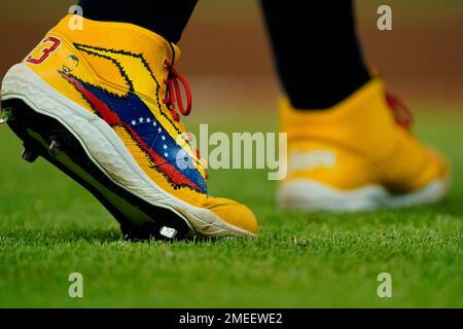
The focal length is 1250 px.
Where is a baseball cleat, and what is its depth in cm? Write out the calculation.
Pixel: (359, 156)
Edge pixels: (289, 150), (448, 167)
Size in pixels = √((448 − 289)² + (167 − 150)²) = 160 px
True size ≈ 27.0 cm
Distance = focal length × true size / size in pixels = 1250 × 27.0 / 160 = 210.9 cm
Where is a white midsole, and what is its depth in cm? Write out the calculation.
Pixel: (353, 197)
Edge pixels: (277, 197), (443, 195)
Size in pixels = √((443 − 277)² + (197 − 195)²) = 166 px
True size ≈ 28.0 cm
Distance = focal length × true size / size in pixels = 1250 × 28.0 / 166 = 210.8 cm
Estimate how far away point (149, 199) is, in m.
1.552
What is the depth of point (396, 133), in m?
2.164
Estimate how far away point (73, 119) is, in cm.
151.2
